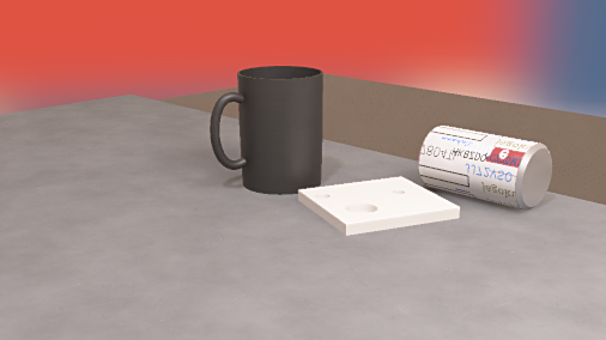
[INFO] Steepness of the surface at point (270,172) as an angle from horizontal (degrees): 88°
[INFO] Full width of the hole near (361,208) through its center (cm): 3.1 cm
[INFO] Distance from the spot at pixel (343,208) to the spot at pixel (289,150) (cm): 10.3 cm
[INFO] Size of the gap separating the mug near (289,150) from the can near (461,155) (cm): 10.3 cm
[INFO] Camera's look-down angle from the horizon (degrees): 16°
